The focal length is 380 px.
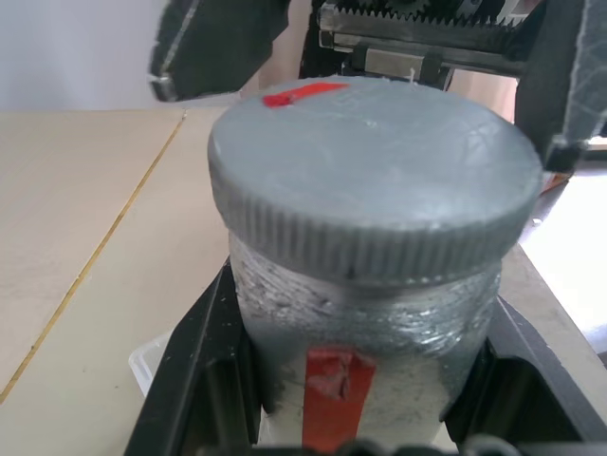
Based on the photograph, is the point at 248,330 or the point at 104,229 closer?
the point at 248,330

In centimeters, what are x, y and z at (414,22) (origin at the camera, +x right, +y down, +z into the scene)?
(2.8, -5.2, 9.3)

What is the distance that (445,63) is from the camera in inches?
3.72

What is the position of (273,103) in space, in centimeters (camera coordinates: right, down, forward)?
(-0.5, -2.1, 6.1)

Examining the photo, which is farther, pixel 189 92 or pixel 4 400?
pixel 4 400

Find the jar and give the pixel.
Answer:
[365, 371]

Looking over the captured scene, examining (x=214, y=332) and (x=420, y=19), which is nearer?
(x=214, y=332)

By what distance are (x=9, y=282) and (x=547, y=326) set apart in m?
0.44

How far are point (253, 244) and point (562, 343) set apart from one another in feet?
0.98

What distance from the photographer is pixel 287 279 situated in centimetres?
5.2

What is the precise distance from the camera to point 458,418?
68mm

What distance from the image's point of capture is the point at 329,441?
2.55 inches

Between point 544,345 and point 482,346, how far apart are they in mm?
11

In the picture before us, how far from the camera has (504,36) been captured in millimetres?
86

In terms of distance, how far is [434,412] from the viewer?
0.06m

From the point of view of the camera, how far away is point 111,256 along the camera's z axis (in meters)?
0.34

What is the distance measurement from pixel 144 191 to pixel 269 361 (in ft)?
1.35

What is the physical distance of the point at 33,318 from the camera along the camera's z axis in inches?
11.19
